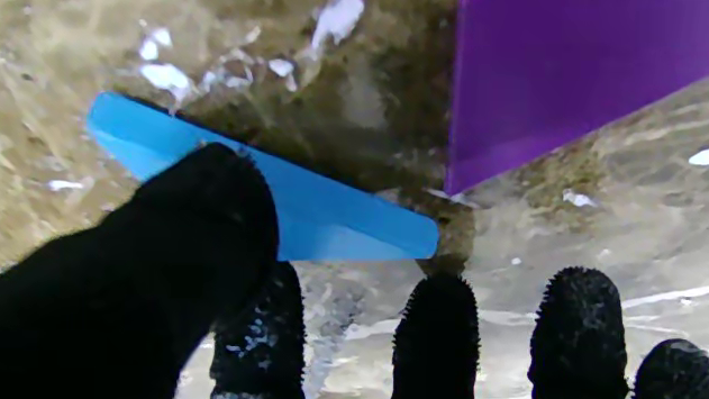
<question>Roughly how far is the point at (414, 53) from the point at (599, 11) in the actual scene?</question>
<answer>2.8 cm</answer>
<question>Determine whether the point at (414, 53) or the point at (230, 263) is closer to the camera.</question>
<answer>the point at (230, 263)</answer>
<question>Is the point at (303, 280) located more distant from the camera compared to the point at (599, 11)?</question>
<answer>yes</answer>
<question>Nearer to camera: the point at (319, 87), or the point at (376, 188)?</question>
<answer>the point at (319, 87)</answer>
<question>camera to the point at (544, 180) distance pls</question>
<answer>12.4 cm</answer>
